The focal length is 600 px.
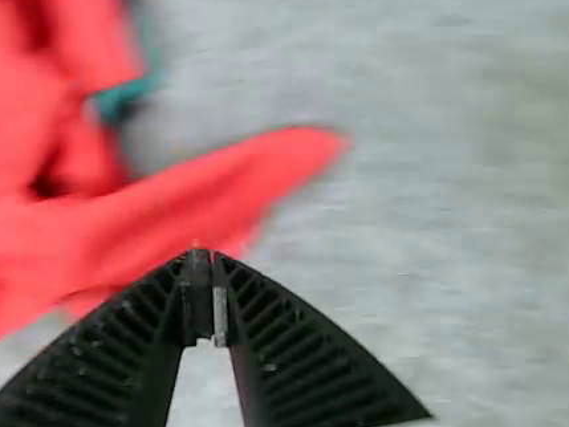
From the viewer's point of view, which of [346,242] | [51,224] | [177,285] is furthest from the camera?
[346,242]

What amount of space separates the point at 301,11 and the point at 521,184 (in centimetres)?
11.9

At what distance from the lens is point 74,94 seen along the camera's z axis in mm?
245

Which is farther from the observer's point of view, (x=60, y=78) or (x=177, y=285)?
(x=60, y=78)

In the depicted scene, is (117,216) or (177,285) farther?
(117,216)

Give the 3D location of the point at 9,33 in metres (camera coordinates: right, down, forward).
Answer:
(-0.114, -0.075, 0.239)

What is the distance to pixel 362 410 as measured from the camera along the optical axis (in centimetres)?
8.8

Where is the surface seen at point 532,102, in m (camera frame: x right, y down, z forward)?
(0.103, -0.046, 0.259)

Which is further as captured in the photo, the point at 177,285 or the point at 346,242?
the point at 346,242

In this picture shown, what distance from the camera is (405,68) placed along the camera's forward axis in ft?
0.835

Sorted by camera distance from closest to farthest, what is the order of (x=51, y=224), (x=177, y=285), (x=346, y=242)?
(x=177, y=285)
(x=51, y=224)
(x=346, y=242)

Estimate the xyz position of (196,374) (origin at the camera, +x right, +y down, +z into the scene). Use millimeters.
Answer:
(-41, 75, 285)

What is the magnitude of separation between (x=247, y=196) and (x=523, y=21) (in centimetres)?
13.3

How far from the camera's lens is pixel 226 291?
11.8 centimetres

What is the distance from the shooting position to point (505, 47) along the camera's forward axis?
0.254 metres

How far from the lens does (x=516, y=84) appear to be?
257mm

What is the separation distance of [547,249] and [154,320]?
0.701 feet

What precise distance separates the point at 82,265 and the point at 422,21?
6.76 inches

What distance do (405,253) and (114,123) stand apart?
0.458 feet

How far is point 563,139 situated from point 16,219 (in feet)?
0.750

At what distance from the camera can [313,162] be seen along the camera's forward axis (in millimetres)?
254

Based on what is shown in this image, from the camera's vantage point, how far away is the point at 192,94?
10.05 inches

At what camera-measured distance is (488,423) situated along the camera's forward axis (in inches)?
11.48
